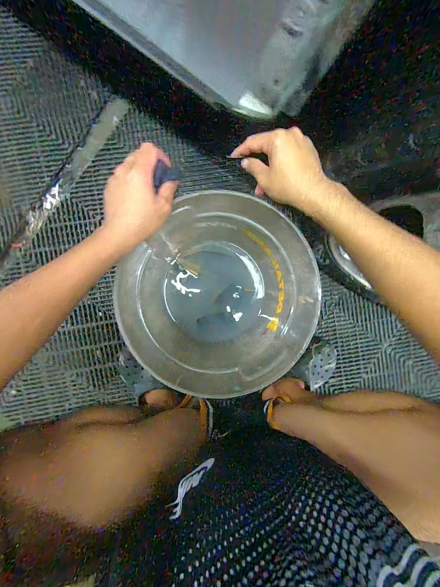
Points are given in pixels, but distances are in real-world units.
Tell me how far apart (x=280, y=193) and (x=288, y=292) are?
0.214 metres

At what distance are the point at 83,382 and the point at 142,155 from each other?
61.2 cm

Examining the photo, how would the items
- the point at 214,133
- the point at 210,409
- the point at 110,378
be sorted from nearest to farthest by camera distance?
the point at 210,409 → the point at 214,133 → the point at 110,378

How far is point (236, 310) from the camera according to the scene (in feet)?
1.862

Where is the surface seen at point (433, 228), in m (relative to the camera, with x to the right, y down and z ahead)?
(0.297, -0.090, 0.300)

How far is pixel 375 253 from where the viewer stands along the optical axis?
0.754 feet

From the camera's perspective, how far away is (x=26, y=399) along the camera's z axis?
57.9 centimetres

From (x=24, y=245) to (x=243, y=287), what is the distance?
0.603 meters

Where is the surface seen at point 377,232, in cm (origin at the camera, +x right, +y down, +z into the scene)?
(16.7, -6.5, 22.8)

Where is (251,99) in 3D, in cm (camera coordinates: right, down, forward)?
(4.8, -29.5, 32.7)

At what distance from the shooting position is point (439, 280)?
20.5cm

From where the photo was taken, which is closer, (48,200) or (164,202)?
(164,202)

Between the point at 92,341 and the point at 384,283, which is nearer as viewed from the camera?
the point at 384,283

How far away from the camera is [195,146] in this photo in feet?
1.900

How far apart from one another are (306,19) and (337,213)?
20.9 centimetres

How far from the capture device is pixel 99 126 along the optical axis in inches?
22.33

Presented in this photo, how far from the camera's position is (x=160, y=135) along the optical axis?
0.579 m

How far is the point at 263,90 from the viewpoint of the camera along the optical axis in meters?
0.311

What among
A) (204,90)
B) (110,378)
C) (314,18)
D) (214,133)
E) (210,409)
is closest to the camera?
(314,18)

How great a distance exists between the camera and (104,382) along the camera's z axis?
61.1 centimetres

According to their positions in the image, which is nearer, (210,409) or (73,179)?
(210,409)

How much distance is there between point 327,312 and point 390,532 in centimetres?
53.0

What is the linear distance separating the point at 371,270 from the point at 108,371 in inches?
25.96
